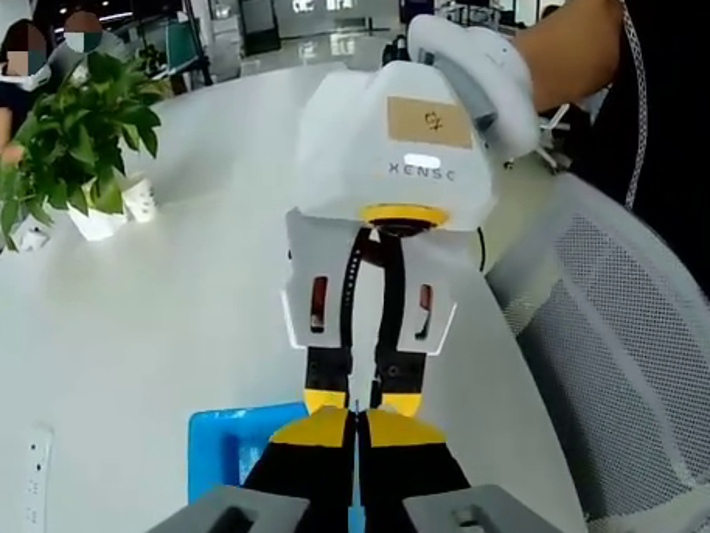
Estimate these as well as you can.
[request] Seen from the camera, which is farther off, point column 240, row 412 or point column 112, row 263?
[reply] point column 112, row 263
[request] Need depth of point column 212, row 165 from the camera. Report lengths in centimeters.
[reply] 64.8 cm
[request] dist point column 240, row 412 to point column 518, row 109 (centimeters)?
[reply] 26.0 cm
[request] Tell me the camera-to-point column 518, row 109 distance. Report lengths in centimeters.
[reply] 8.6 cm
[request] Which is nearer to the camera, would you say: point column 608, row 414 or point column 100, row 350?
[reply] point column 608, row 414
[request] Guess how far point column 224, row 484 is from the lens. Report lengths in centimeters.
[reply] 22.1 cm
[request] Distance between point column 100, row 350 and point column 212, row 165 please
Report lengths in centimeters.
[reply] 46.4 cm
